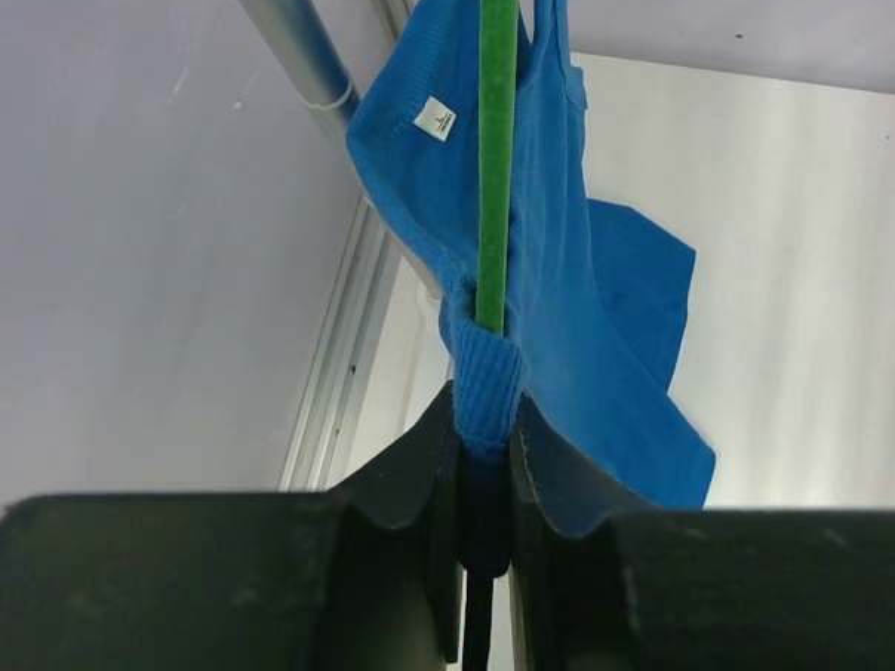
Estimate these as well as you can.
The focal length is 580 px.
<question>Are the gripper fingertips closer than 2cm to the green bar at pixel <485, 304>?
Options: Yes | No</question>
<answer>No</answer>
